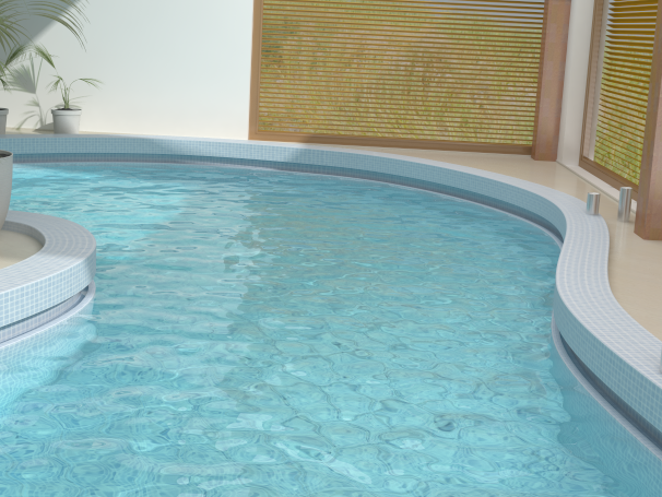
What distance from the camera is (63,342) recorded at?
584 centimetres

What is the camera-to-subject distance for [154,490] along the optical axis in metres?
4.12

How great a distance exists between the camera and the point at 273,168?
12917 millimetres

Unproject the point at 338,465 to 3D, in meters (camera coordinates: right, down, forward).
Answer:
(0.03, 0.98, 4.44)

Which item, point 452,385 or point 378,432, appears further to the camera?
point 452,385

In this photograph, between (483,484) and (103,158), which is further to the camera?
(103,158)

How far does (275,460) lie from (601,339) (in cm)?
200

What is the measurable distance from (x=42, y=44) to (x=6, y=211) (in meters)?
6.81

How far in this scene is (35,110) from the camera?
13.6 meters

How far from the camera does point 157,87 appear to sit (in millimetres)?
13473

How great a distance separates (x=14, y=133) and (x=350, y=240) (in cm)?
633

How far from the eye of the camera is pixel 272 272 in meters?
7.69

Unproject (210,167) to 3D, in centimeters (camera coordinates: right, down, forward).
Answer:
(-160, -107, 1280)

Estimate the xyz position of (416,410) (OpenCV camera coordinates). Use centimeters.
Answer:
(45, 84, 512)

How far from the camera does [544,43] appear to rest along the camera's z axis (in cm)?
1296

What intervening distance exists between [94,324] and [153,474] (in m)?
2.12

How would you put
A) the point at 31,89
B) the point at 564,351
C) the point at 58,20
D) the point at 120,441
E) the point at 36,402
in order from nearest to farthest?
1. the point at 120,441
2. the point at 36,402
3. the point at 58,20
4. the point at 564,351
5. the point at 31,89

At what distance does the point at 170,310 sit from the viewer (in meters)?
6.57

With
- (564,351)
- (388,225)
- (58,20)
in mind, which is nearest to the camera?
(58,20)

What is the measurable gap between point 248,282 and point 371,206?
353cm

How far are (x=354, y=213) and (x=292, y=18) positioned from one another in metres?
13.9

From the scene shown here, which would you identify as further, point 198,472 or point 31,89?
point 31,89

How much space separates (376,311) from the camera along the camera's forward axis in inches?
268
